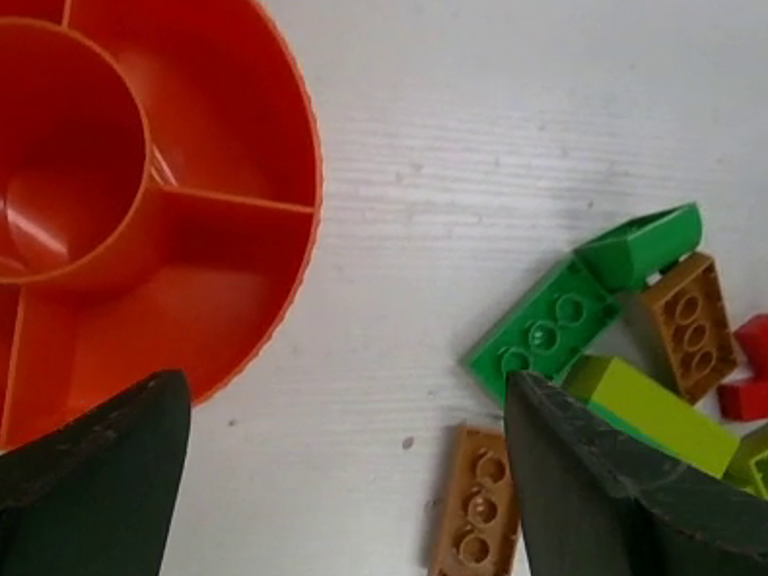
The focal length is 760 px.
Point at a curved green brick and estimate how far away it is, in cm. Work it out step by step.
Location: (627, 399)
Edges: (577, 366), (726, 464)
Apparent span = sqrt((726 - 577)**2 + (464 - 366)**2) = 178 px
True span ~ 6.9 cm
Depth = focal length * true span / apparent span = 760 * 6.9 / 178 = 29.5 cm
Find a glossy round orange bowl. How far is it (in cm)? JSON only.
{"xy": [35, 166], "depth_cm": 27.0}
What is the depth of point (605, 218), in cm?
32.5
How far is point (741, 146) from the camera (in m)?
0.336
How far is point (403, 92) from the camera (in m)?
0.312
